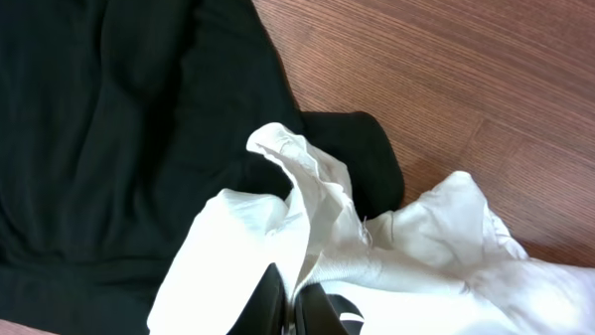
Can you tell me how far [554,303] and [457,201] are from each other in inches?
4.17

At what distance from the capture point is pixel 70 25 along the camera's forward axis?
10.17 inches

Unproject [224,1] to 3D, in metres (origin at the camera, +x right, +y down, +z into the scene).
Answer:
(-0.060, -0.138, 0.264)

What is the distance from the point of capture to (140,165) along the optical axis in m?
0.264

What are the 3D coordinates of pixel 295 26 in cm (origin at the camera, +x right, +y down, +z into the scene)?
(-0.2, -11.9, 27.0)

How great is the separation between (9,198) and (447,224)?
15.29 inches

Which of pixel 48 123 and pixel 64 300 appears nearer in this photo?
pixel 48 123

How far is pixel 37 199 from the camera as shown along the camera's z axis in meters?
0.285

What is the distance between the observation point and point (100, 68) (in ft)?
0.847

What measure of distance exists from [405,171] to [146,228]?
234 millimetres

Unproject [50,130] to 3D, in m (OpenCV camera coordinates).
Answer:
(-0.218, -0.032, 0.277)

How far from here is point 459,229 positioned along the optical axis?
26.8 cm

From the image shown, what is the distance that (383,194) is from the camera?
0.273 m

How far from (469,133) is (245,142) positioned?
191 mm

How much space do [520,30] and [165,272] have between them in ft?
1.207

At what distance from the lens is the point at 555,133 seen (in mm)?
272

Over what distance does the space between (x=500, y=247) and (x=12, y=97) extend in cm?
44.0

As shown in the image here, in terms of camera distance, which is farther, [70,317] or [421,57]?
[70,317]

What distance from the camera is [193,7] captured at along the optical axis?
26.0 cm

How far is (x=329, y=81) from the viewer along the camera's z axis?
0.899 feet

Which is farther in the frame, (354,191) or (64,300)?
(64,300)
